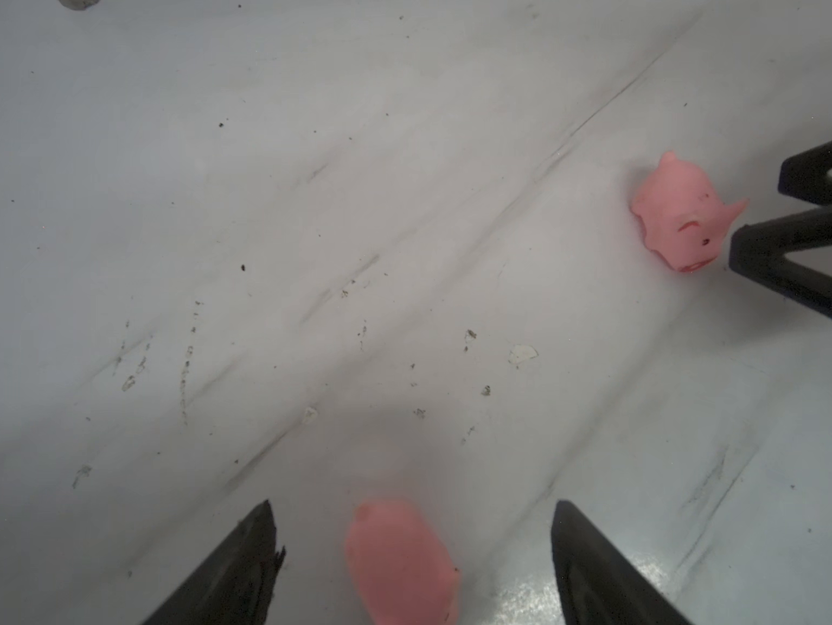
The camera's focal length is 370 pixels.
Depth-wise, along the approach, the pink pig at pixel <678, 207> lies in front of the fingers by 9.6 centimetres.
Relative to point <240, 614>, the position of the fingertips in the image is higher.
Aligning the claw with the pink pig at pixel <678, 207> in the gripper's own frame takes 11.2 centimetres to the right and 5.7 centimetres up.
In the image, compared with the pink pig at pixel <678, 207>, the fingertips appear lower.
